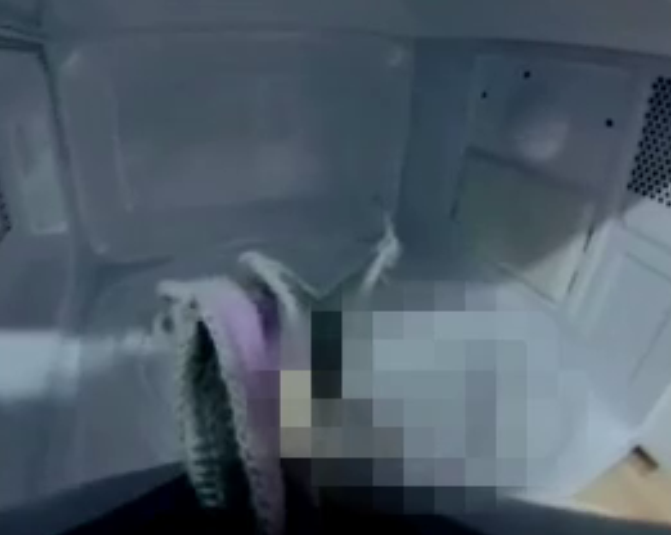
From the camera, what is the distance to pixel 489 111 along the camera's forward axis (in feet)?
0.828

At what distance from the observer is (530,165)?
0.231m

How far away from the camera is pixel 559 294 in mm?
225

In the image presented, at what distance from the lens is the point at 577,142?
200 mm

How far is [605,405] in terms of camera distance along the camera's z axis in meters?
0.195

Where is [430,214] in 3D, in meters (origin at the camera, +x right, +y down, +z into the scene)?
(0.082, -0.045, 0.331)

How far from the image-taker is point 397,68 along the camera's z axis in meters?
0.311

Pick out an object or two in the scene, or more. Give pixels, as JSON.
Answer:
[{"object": "grey-violet cloth", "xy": [199, 374]}]

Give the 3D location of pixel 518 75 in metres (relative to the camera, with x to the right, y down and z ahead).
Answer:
(0.118, -0.119, 0.226)

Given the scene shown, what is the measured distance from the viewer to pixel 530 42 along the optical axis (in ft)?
0.694

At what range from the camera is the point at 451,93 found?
28.2cm

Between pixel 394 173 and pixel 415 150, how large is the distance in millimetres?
33
